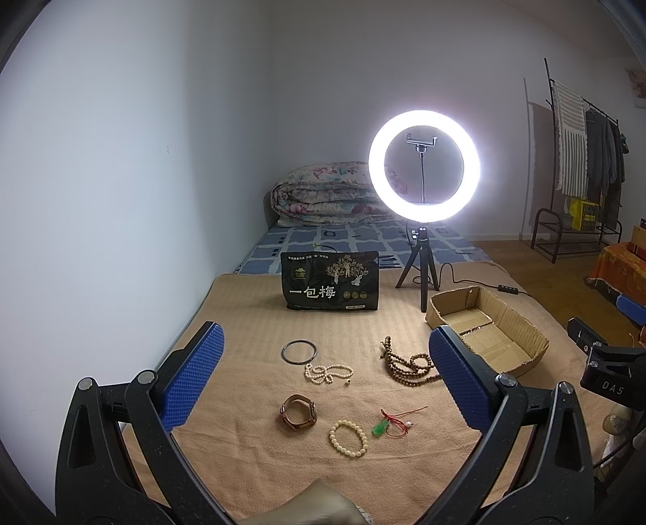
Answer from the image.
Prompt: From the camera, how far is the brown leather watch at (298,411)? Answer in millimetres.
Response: 343 mm

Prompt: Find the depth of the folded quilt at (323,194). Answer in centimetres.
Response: 130.2 cm

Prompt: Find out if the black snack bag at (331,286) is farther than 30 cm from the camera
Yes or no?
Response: Yes

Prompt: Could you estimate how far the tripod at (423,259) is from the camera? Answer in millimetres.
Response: 583 mm

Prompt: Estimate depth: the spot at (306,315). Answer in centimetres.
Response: 59.3 cm

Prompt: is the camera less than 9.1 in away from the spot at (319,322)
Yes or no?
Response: No

